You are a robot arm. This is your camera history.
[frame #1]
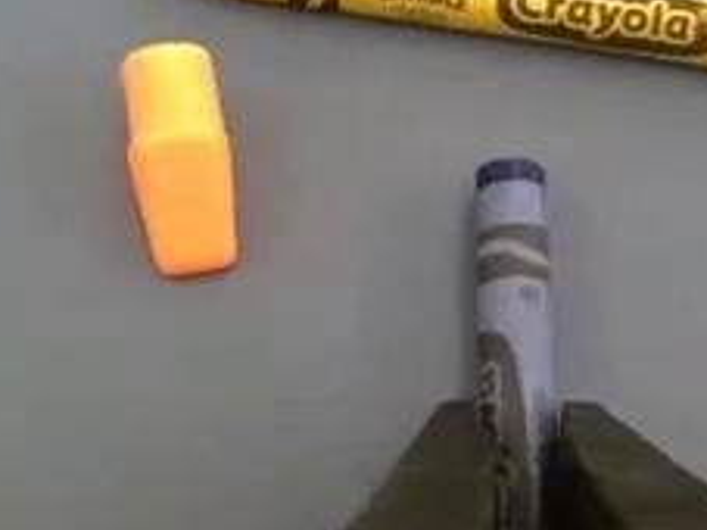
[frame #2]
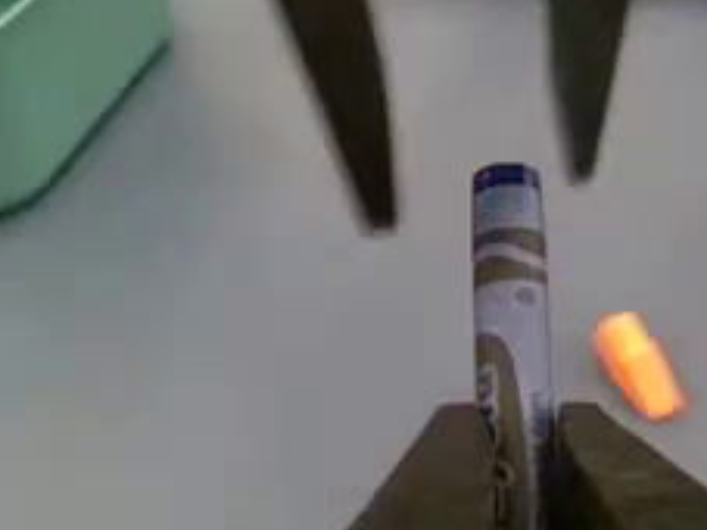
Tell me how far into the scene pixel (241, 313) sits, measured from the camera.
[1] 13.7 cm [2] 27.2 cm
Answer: 2
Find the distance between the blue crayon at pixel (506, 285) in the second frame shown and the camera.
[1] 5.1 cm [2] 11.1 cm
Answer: 2
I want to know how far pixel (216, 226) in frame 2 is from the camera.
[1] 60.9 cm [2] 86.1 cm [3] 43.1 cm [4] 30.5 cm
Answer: 4
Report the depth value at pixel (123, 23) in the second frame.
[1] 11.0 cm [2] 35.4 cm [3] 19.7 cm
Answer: 2
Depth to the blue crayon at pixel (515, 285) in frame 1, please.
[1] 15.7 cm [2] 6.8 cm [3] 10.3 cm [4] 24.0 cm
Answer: 3
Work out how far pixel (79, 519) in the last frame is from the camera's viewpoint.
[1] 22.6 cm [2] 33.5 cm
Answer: 1
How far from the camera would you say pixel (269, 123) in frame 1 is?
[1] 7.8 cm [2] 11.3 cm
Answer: 2
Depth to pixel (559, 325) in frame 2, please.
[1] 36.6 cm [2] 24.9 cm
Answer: 2
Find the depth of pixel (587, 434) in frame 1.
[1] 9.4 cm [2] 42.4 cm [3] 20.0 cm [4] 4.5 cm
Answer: 1
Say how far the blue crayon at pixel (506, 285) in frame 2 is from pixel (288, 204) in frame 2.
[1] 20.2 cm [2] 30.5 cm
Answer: 1
